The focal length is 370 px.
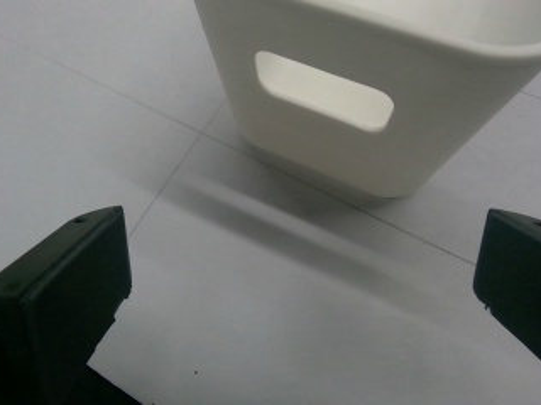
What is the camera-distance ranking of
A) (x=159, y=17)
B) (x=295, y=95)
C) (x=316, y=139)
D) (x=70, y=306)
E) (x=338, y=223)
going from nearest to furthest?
1. (x=70, y=306)
2. (x=316, y=139)
3. (x=338, y=223)
4. (x=295, y=95)
5. (x=159, y=17)

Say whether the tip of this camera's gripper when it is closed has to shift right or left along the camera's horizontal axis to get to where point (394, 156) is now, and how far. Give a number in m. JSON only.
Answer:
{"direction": "right", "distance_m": 0.033}

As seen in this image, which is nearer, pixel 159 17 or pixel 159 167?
pixel 159 167

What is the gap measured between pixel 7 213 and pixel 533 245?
0.647 feet

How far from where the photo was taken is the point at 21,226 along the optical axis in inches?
6.46

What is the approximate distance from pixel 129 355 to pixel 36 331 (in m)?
0.10

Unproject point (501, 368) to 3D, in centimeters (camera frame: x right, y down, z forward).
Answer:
(8.7, 6.3, 13.8)

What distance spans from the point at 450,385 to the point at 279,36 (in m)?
0.14

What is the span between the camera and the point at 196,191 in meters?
0.17

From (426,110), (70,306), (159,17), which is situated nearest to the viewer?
(70,306)

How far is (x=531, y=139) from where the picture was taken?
0.17 m

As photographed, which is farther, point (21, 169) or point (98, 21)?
point (98, 21)

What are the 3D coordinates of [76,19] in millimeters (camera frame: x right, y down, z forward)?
(-111, -105, 208)

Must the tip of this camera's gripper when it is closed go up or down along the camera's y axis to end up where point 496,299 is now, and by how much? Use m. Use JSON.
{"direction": "down", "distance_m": 0.017}

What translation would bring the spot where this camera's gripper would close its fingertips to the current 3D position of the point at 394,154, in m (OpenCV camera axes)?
(0.032, -0.022, 0.006)

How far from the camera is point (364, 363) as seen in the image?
0.14m

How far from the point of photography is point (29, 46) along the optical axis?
0.20 m

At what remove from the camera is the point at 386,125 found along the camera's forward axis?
105 mm

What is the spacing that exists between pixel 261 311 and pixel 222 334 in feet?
0.06

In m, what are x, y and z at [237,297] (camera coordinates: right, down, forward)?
(-0.013, 0.039, 0.150)

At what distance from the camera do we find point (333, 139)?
0.13 metres

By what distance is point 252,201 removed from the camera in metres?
0.17

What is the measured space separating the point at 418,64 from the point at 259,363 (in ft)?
0.38

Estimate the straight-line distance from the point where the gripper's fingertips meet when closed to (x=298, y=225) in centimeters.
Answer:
4.8

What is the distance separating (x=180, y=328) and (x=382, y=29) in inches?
4.98

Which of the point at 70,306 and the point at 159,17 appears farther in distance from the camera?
the point at 159,17

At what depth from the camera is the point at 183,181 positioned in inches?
6.66
